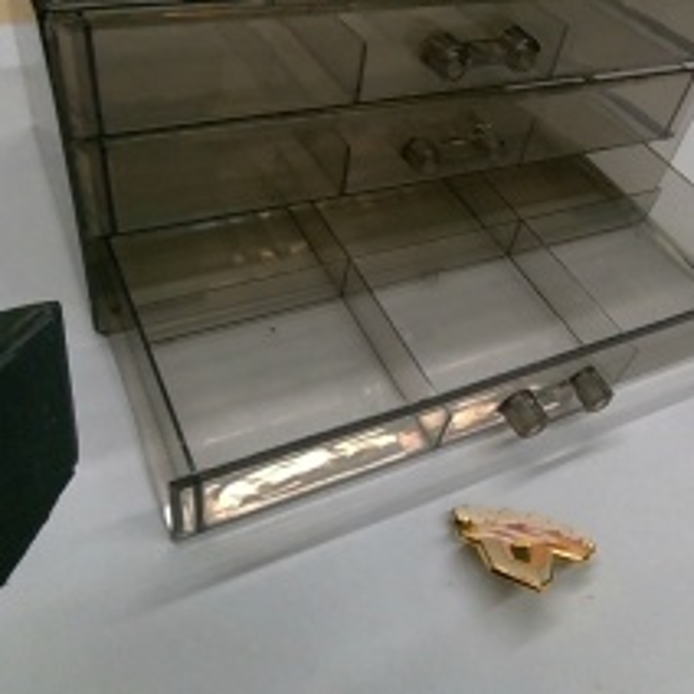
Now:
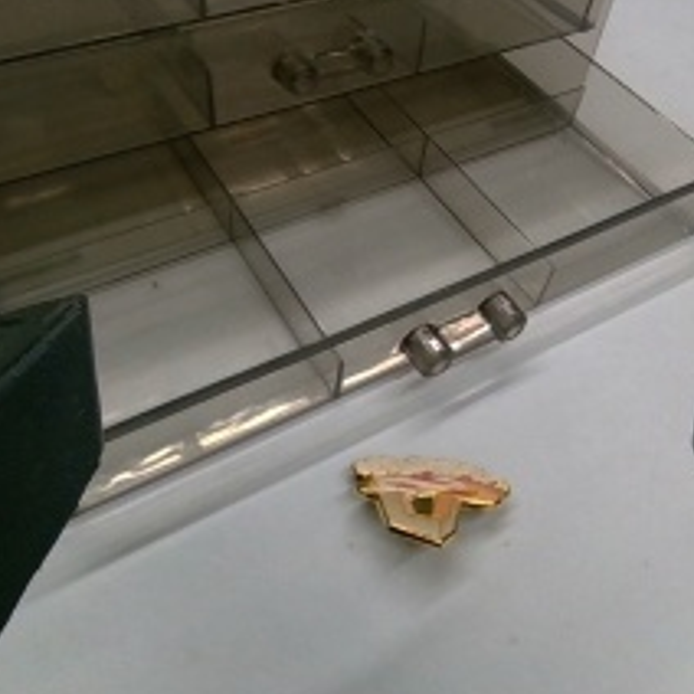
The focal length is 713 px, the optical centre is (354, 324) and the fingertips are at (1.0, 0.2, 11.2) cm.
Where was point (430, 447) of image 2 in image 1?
[521, 502]
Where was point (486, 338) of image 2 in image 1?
[574, 408]
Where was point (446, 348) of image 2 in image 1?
[542, 414]
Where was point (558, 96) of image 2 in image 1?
[634, 195]
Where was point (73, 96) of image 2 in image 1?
[237, 158]
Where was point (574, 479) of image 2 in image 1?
[652, 545]
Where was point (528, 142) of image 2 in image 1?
[605, 233]
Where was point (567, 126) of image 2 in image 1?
[641, 221]
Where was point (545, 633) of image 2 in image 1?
[627, 683]
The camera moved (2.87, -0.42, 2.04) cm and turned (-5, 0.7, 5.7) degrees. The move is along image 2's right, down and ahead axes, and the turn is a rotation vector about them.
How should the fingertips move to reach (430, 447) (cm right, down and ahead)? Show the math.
Match in image 1: (521, 502)
Lens distortion: small
With the camera's turn undone = (521, 502) rotated by (5, -0.7, -5.7) degrees = (523, 420)
Parallax in x = 523 - 430 = 93 px
Pixels from centre = 523 - 354 = 169 px
Depth = (focal length * move right - pixels from centre * move ahead) / parallax = (713 * 2.87 - 169 * 2.04) / 93 = (2046.31 - 344.76) / 93 = 1701.55 / 93 = 18.3 cm
Right of the camera = (x - centre x) * depth / focal length = (430 - 354) * 18.3 / 713 = 2.0 cm
Down from the camera = (y - centre y) * depth / focal length = (447 - 324) * 18.3 / 713 = 3.2 cm
Offset = (right, down, depth) - fingertips = (2.0, 3.2, 18.3) - (1.0, 0.2, 11.2) = (1.0, 3.0, 7.1) cm
If I closed now, would that point be between the fingertips? no
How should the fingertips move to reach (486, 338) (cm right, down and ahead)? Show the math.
Match in image 1: (574, 408)
Lens distortion: small
With the camera's turn undone = (574, 408) rotated by (5, -0.7, -5.7) degrees = (568, 324)
Parallax in x = 568 - 486 = 82 px
Pixels from centre = 568 - 354 = 214 px
Depth = (focal length * move right - pixels from centre * move ahead) / parallax = (713 * 2.87 - 214 * 2.04) / 82 = (2046.31 - 436.56) / 82 = 1609.75 / 82 = 19.6 cm
Right of the camera = (x - centre x) * depth / focal length = (486 - 354) * 19.6 / 713 = 3.6 cm
Down from the camera = (y - centre y) * depth / focal length = (338 - 324) * 19.6 / 713 = 0.4 cm
Offset = (right, down, depth) - fingertips = (3.6, 0.4, 19.6) - (1.0, 0.2, 11.2) = (2.6, 0.2, 8.4) cm
If I closed now, would that point be between the fingertips? no
